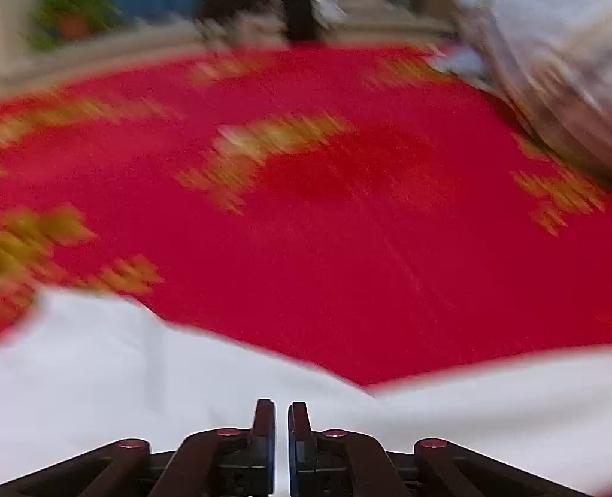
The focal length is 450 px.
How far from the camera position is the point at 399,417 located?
0.22 meters

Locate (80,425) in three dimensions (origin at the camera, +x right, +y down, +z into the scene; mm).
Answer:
(-129, 99, 219)

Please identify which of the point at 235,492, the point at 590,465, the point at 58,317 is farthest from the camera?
the point at 58,317

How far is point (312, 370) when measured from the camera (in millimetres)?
248

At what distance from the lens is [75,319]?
0.29m

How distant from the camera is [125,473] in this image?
7.1 centimetres

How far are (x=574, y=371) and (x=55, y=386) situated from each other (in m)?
0.34

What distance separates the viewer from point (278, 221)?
437 millimetres

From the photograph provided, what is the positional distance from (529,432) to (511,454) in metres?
0.02

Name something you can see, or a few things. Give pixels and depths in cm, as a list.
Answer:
- blanket (345, 240): 41.0 cm

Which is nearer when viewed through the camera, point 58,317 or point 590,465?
point 590,465

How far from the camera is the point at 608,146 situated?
515mm

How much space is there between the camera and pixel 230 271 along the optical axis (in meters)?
0.37

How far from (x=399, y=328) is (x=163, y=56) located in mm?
1714

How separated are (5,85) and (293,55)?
1.23 m

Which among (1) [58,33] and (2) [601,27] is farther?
(1) [58,33]

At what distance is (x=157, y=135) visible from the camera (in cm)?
67.2

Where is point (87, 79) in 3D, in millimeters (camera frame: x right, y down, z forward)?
(-638, -526, 1164)
